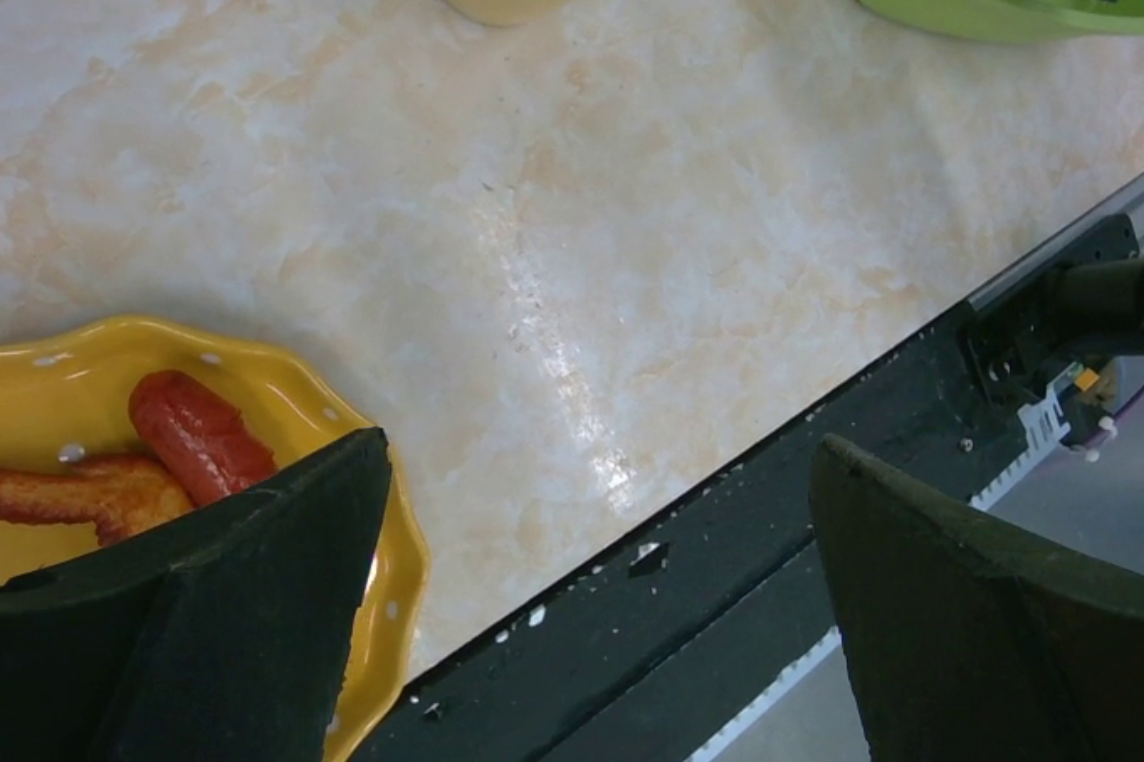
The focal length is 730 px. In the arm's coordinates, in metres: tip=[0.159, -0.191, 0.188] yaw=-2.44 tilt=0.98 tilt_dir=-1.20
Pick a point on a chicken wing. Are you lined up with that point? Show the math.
Chicken wing: at (44, 487)
Where the gripper would land if lowered straight down: (409, 416)
Offset right in the image: about -0.123 m
Offset up in the image: about -0.020 m
Image right, in the arm's axes = (cos(yaw), sin(yaw)) = (cos(-2.44), sin(-2.44)) = (-0.764, -0.645)
Image up, in the arm's axes = (-sin(yaw), cos(yaw)) = (0.645, -0.764)
Move = offset right * image right + offset up * image up = -0.123 * (-0.764, -0.645) + (-0.020) * (0.645, -0.764) = (0.081, 0.095) m
New position = tip + move = (0.159, -0.191) + (0.081, 0.095) = (0.240, -0.096) m
Distance to move = sqrt(0.081^2 + 0.095^2) = 0.125 m
Lined up (within 0.02 m)? 0.125 >= 0.02, so no
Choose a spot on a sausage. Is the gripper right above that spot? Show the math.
Sausage: at (199, 433)
Where the gripper would land if lowered straight down: (409, 416)
Offset right in the image: about -0.079 m
Offset up in the image: about -0.003 m
Image right, in the arm's axes = (cos(yaw), sin(yaw)) = (cos(-2.44), sin(-2.44)) = (-0.764, -0.645)
Image up, in the arm's axes = (-sin(yaw), cos(yaw)) = (0.645, -0.764)
Move = offset right * image right + offset up * image up = -0.079 * (-0.764, -0.645) + (-0.003) * (0.645, -0.764) = (0.058, 0.053) m
New position = tip + move = (0.159, -0.191) + (0.058, 0.053) = (0.217, -0.138) m
Distance to move = sqrt(0.058^2 + 0.053^2) = 0.079 m
Lined up (within 0.02 m)? 0.079 >= 0.02, so no
